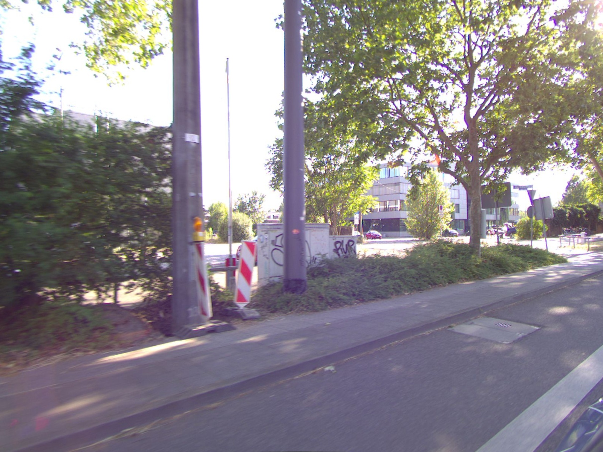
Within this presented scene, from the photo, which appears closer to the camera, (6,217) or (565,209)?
(6,217)

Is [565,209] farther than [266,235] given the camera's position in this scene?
Yes

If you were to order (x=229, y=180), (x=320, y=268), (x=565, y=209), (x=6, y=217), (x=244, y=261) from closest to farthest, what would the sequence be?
(x=6, y=217) → (x=244, y=261) → (x=229, y=180) → (x=320, y=268) → (x=565, y=209)

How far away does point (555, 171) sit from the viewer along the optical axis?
37901mm

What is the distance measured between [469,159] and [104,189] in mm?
10637

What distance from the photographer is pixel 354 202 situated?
1058 inches

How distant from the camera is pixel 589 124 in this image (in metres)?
30.2

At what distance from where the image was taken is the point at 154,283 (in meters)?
6.72

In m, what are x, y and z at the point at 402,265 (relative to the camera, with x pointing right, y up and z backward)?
(2.46, -0.94, -9.14)

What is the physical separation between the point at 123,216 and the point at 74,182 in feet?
3.20

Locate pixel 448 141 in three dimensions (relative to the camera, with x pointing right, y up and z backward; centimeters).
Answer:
(495, 273, -1258)

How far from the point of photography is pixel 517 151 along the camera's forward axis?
13.6 metres

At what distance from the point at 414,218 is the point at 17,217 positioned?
5205cm

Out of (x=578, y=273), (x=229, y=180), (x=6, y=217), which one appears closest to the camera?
(x=6, y=217)

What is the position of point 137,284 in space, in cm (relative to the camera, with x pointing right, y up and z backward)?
(-277, -94, -631)

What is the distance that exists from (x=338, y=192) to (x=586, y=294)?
18.9m

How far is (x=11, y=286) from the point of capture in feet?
15.4

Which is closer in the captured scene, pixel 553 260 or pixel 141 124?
pixel 141 124

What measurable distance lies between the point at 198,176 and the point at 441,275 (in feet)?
21.7

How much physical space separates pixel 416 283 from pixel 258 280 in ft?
12.2

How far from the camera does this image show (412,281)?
28.7ft

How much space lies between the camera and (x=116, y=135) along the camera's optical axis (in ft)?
19.4

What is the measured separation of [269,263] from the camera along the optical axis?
8679 mm
